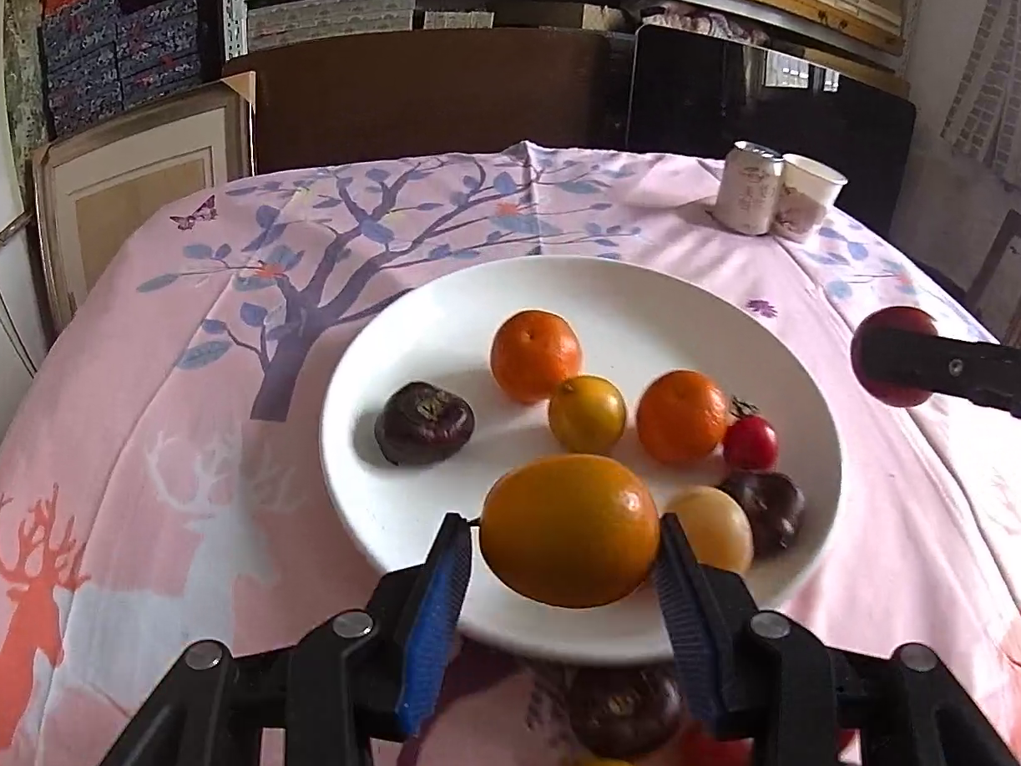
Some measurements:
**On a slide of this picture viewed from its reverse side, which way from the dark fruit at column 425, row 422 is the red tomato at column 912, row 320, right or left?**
Left

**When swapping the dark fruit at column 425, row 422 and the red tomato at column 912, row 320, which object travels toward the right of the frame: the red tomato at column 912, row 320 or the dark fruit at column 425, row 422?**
The dark fruit

